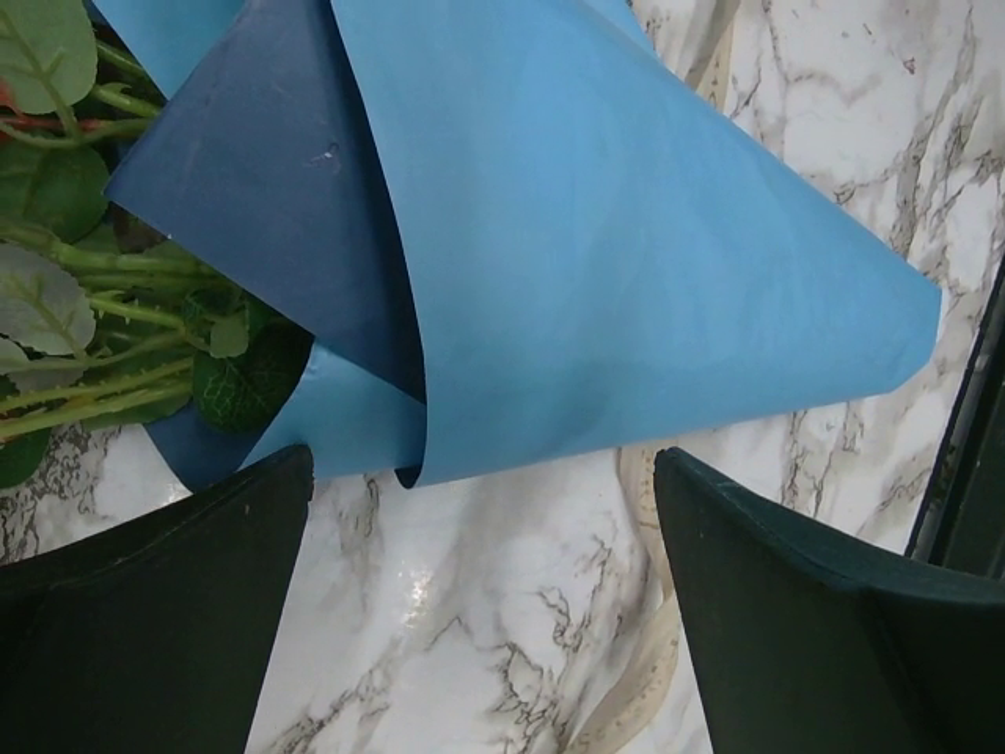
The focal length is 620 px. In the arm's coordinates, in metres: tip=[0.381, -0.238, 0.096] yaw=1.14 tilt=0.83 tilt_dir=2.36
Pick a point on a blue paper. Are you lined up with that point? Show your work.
Blue paper: at (630, 278)
Going straight down, the gripper lands at: (477, 459)
Gap right in the image ≈ 0.039 m
Gap up in the image ≈ 0.044 m
Image right, in the arm's axes = (cos(yaw), sin(yaw)) = (cos(1.14), sin(1.14)) = (0.418, 0.909)
Image up, in the arm's axes = (-sin(yaw), cos(yaw)) = (-0.909, 0.418)
Move = gap right × image right + gap up × image up = 0.039 × (0.418, 0.909) + 0.044 × (-0.909, 0.418) = (-0.024, 0.054) m
New position = tip + move = (0.381, -0.238) + (-0.024, 0.054) = (0.357, -0.184) m
Length of the move = √((-0.024)² + 0.054²) = 0.059 m
Lined up (within 0.02 m)? 0.059 ≥ 0.02, so no
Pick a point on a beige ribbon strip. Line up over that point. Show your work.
Beige ribbon strip: at (636, 698)
Going straight down, the gripper lands at: (477, 459)
Gap right in the image ≈ 0.095 m
Gap up in the image ≈ -0.131 m
Image right, in the arm's axes = (cos(yaw), sin(yaw)) = (cos(1.14), sin(1.14)) = (0.418, 0.909)
Image up, in the arm's axes = (-sin(yaw), cos(yaw)) = (-0.909, 0.418)
Move = gap right × image right + gap up × image up = 0.095 × (0.418, 0.909) + (-0.131) × (-0.909, 0.418) = (0.159, 0.032) m
New position = tip + move = (0.381, -0.238) + (0.159, 0.032) = (0.540, -0.206) m
Length of the move = √(0.159² + 0.032²) = 0.162 m
Lined up already (within 0.02 m)? 0.162 ≥ 0.02, so no
